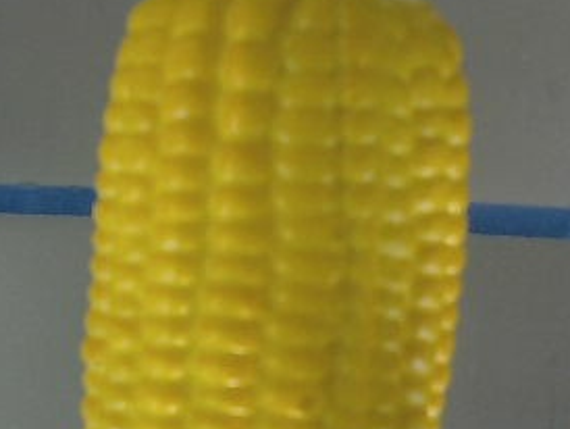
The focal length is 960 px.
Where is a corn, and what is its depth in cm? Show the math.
Pixel: (277, 246)
Edge pixels: (86, 336), (447, 364)
Apparent size = √((447 - 86)² + (364 - 336)²) = 362 px
Physical size ≈ 4.8 cm
Distance from the camera = focal length · physical size / apparent size = 960 · 4.8 / 362 = 12.7 cm
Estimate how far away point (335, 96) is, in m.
0.12
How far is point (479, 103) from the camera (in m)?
0.30
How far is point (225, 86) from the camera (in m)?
0.12
